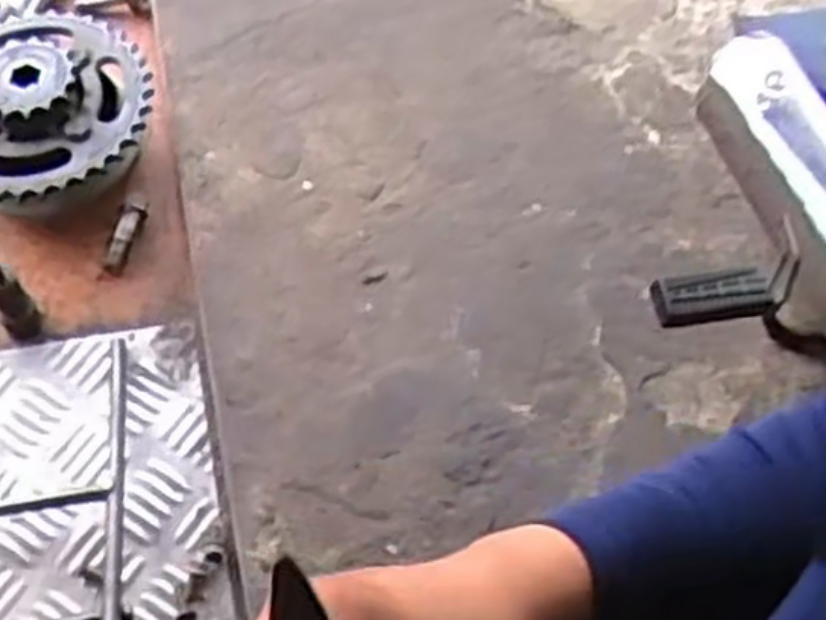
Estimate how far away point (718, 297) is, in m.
0.953
